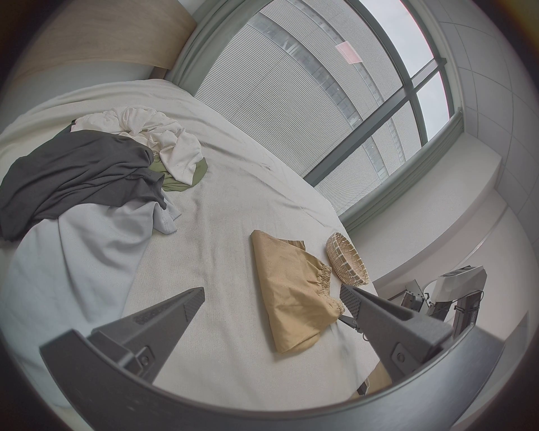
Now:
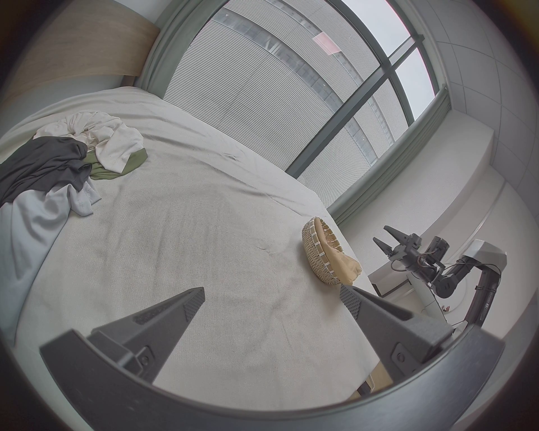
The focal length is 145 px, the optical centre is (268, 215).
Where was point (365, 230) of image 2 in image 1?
[371, 241]
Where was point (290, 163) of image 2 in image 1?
[308, 171]
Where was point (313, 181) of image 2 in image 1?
[326, 189]
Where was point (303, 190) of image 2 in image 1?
[320, 199]
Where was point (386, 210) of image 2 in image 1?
[392, 223]
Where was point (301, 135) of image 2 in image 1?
[322, 146]
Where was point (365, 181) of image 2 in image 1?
[375, 195]
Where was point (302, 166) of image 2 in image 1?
[320, 176]
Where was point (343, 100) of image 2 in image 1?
[364, 117]
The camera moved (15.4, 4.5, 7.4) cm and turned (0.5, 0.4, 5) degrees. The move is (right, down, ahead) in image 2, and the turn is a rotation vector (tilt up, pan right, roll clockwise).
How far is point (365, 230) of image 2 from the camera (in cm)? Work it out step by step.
In image 1: (371, 241)
Lens distortion: too large to triangulate
Depth ≈ 164.3 cm
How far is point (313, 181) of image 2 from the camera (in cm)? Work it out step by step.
In image 1: (326, 189)
Lens distortion: small
Corrected for the turn = (326, 189) rotated by (-0.5, -0.4, -5) degrees = (322, 185)
Disparity in x = 322 - 313 = 9 px, too small to triangulate
Depth ≈ 149.0 cm
